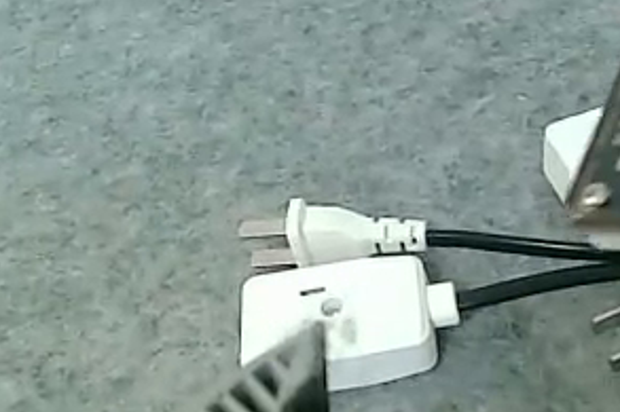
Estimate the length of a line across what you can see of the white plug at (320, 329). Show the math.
Physical span ≈ 5.5 cm
Endpoints: (241, 342), (456, 307)
Span in the image = √((456 − 241)² + (342 − 307)²) = 218 px
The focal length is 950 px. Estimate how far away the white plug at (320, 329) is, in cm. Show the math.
Distance = focal length × physical span / span in the image = 950 × 5.5 / 218 = 24.0 cm
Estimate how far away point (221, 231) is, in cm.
28.9
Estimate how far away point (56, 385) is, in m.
0.27
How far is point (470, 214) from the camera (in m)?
0.28
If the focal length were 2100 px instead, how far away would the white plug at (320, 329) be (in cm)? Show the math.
Distance = focal length × physical span / span in the image = 2100 × 5.5 / 218 = 53.0 cm
